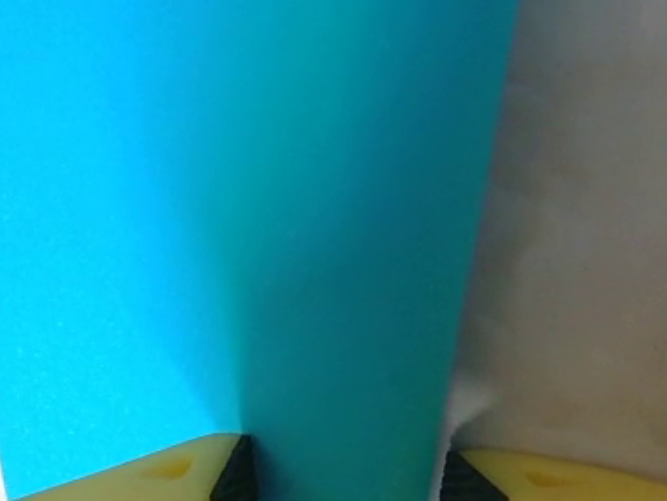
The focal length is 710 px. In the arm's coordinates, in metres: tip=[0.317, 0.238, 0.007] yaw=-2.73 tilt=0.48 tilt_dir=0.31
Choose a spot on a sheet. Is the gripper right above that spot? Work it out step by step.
Sheet: at (219, 122)
Going straight down, the gripper lands at: (366, 466)
Offset right in the image ≈ -0.018 m
Offset up in the image ≈ 0.045 m
Image right, in the arm's axes = (cos(yaw), sin(yaw)) = (cos(-2.73), sin(-2.73)) = (-0.916, -0.400)
Image up, in the arm's axes = (-sin(yaw), cos(yaw)) = (0.400, -0.916)
Move = offset right × image right + offset up × image up = -0.018 × (-0.916, -0.400) + 0.045 × (0.400, -0.916) = (0.034, -0.034) m
Target = tip + move = (0.317, 0.238) + (0.034, -0.034) = (0.351, 0.204) m
Distance to move = √(0.034² + (-0.034)²) = 0.048 m
Lined up (within 0.02 m)? 0.048 ≥ 0.02, so no
